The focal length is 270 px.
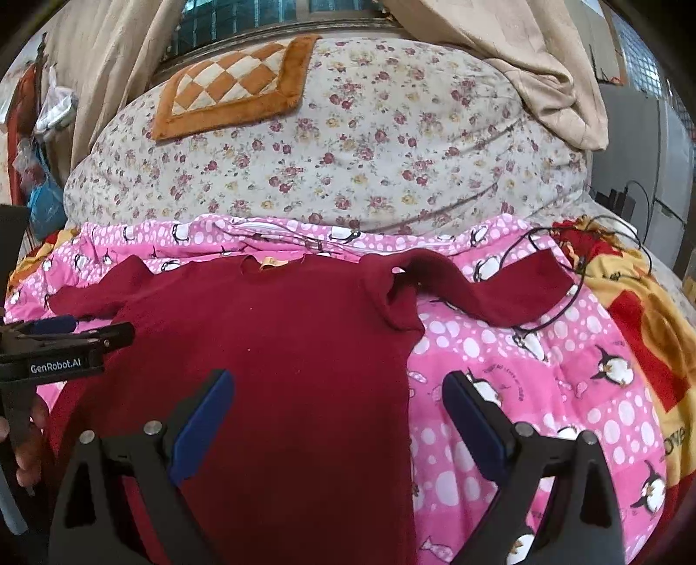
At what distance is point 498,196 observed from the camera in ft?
1.377

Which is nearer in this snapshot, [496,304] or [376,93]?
[496,304]

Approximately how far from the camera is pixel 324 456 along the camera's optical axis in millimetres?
150

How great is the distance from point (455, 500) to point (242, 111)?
67.0 centimetres

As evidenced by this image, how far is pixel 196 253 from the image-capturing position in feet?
1.520

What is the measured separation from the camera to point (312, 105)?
43.8 centimetres

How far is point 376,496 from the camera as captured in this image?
0.411 feet

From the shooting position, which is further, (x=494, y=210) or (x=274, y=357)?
(x=494, y=210)

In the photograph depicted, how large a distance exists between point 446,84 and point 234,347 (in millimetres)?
614

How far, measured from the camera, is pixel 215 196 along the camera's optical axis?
0.481 meters

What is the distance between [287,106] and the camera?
42.5cm

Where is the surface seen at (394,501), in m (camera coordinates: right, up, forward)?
(0.035, -0.121, 0.121)

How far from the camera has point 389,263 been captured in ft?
0.801

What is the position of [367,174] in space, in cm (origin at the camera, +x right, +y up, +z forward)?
(5.8, 22.6, 45.4)

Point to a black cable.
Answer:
(580, 279)

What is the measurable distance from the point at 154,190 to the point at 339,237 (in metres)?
0.490

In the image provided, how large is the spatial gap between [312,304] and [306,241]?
177 millimetres

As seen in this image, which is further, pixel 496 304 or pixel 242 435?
pixel 496 304
